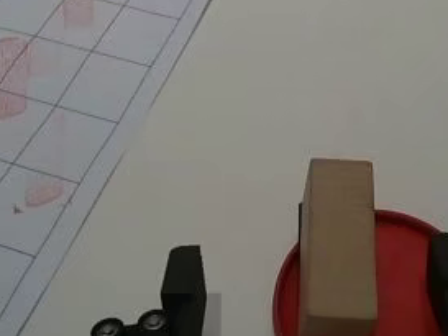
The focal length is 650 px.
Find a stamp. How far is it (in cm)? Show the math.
Position in the image: (338, 253)
Edges: (299, 254), (374, 254)
Span in pixels = 374 - 299 = 75 px
Physical span ≈ 2.1 cm
Depth = focal length × physical span / span in pixels = 650 × 2.1 / 75 = 18.2 cm
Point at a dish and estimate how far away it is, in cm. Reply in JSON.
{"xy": [404, 294], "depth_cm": 19.8}
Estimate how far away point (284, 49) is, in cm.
26.6
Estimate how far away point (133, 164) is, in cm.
22.9
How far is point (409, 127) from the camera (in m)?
0.246
